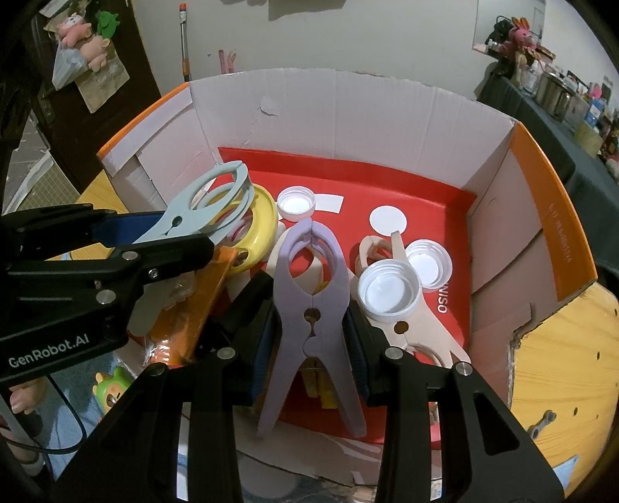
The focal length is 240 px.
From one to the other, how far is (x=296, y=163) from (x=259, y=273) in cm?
12.2

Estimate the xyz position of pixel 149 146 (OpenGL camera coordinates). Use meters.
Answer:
(-0.127, 0.081, -0.150)

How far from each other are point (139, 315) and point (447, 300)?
0.20m

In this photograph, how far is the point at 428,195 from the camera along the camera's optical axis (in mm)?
194

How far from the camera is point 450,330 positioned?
140mm

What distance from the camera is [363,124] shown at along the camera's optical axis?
0.17 metres

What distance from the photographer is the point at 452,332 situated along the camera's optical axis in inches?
5.46

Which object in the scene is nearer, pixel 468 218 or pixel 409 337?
pixel 409 337

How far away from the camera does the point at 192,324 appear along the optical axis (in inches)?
4.71

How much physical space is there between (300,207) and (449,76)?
0.97 metres

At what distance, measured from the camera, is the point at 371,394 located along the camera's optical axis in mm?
63

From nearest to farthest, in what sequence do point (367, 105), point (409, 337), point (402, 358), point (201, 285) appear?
point (402, 358), point (409, 337), point (201, 285), point (367, 105)

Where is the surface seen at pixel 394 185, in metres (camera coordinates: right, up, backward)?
(0.078, 0.055, -0.200)

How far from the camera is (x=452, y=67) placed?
0.60 m

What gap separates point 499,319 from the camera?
10.7cm

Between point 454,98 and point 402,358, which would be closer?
point 402,358

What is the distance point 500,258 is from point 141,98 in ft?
5.84
